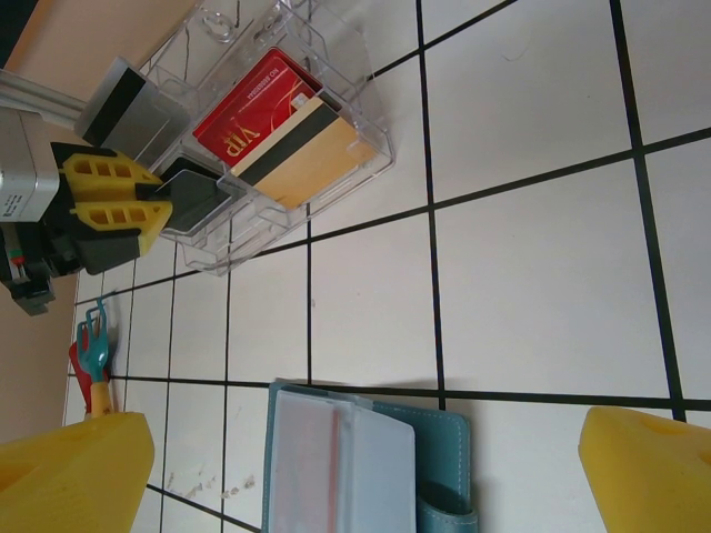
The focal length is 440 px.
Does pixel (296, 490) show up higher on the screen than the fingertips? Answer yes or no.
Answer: No
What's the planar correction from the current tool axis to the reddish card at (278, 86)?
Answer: 46 mm to the left, then 56 mm up
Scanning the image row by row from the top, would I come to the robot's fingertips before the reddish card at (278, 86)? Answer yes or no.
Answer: No
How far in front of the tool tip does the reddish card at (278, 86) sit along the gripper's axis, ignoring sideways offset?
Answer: 198 mm
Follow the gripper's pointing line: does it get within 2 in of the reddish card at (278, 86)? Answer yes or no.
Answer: No
